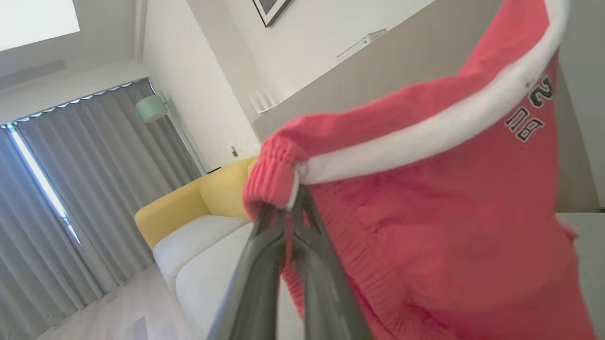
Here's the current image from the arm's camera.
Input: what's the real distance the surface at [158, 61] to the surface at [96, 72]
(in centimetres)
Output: approx 86.7 cm
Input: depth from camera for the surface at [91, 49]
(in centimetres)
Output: Depth: 256.3 cm.
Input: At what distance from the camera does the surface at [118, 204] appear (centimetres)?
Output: Somewhere near 290.4 cm.
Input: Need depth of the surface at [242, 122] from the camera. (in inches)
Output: Approximately 75.8 in.
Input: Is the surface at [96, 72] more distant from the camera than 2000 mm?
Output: Yes
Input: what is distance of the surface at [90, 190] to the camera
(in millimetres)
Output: Depth: 2776 mm.
